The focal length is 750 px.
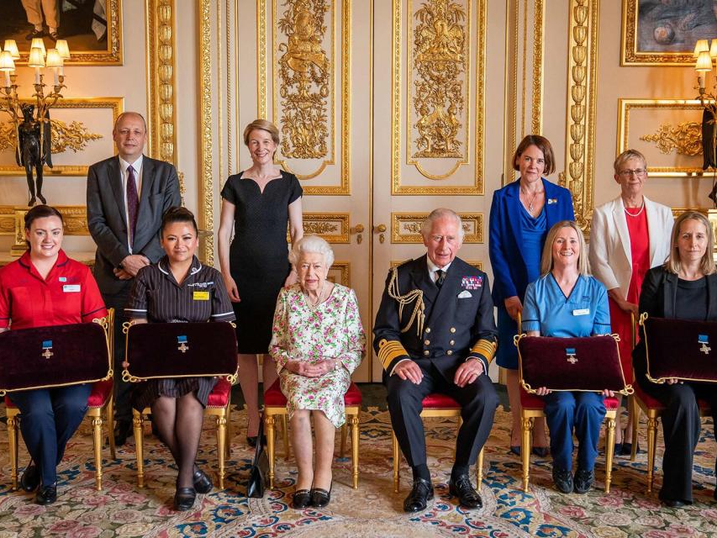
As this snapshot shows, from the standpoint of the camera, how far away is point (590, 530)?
9.18 ft

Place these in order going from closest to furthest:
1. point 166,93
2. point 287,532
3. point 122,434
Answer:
point 287,532 → point 122,434 → point 166,93

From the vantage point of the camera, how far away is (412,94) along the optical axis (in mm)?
4841

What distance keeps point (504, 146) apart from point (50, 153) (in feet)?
9.52

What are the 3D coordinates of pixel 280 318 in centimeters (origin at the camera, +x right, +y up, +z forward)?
(-34, -21, 325)

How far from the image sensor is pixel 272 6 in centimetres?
480

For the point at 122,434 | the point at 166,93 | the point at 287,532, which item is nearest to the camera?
the point at 287,532

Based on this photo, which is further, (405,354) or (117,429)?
(117,429)

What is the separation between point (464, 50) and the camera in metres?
4.82

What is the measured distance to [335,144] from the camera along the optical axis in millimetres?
4872

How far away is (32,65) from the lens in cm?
452

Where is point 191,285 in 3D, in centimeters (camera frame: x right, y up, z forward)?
(-72, -7, 326)

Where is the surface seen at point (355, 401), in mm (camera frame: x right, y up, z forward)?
(-10, -559, 3159)

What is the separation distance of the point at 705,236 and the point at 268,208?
6.58 ft

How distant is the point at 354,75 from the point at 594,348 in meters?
2.56

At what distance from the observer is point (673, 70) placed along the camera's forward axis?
4.78 meters

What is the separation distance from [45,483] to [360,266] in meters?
2.45

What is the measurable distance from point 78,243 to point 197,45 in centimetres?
149

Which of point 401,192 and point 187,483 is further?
point 401,192

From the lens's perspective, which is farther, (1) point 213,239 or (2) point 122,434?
(1) point 213,239

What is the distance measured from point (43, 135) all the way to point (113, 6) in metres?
0.94

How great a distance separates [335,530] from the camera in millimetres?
2807

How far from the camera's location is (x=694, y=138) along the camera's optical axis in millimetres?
4782
